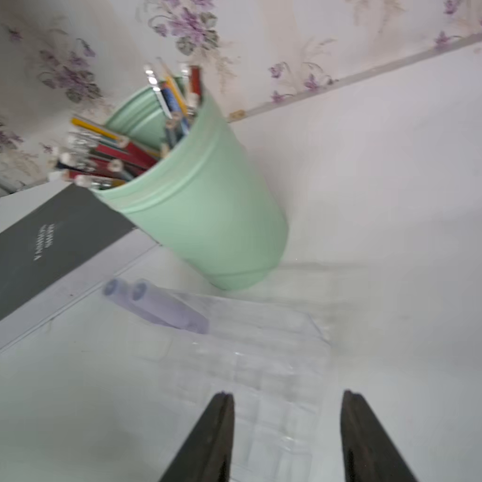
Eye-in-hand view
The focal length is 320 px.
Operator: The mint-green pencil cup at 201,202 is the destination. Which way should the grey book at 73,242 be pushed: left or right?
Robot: right
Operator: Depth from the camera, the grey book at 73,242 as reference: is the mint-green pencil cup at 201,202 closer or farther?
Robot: closer
